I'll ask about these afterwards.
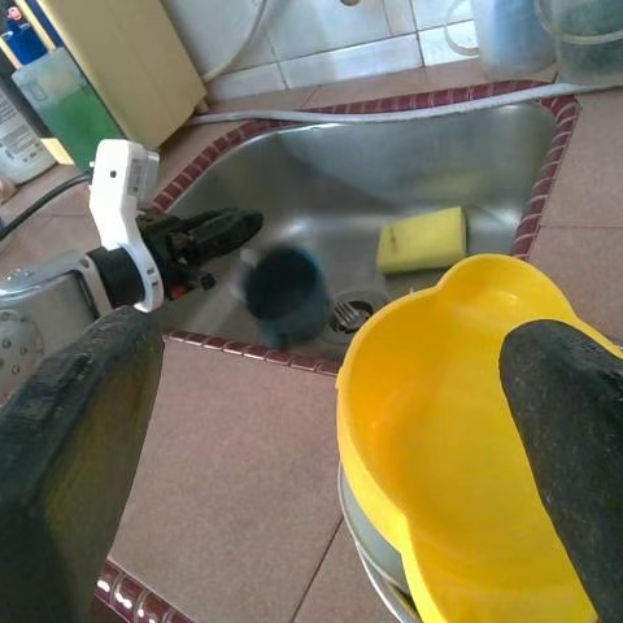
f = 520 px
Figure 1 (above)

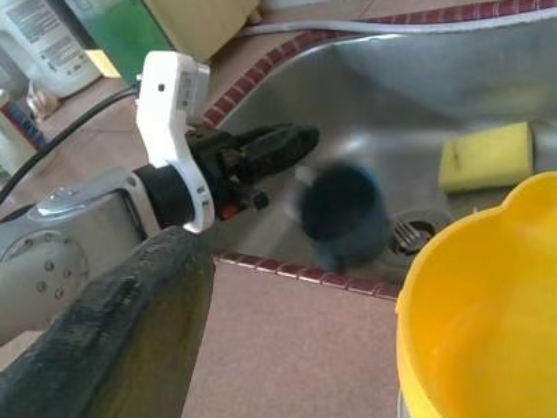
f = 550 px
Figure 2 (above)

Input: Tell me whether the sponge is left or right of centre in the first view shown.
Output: Right
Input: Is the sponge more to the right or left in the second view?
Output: Right
